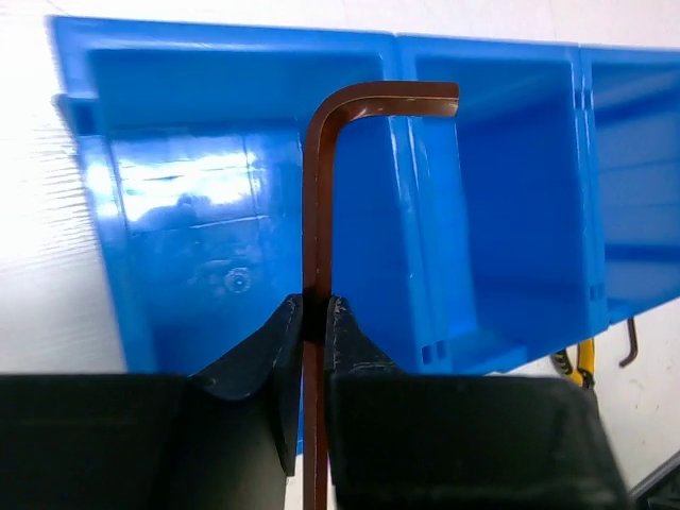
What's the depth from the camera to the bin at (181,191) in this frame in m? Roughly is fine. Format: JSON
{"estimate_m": 0.27}

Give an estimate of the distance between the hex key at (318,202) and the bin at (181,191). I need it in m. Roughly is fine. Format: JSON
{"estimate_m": 0.17}

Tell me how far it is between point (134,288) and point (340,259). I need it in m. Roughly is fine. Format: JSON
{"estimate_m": 0.15}

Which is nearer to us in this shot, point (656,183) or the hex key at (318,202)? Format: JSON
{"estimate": "hex key at (318,202)"}

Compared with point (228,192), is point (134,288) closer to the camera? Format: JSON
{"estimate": true}

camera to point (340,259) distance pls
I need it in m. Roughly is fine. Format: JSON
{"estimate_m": 0.29}

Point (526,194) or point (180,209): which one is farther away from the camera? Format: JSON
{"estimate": "point (526,194)"}

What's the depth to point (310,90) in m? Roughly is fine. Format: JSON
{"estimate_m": 0.25}

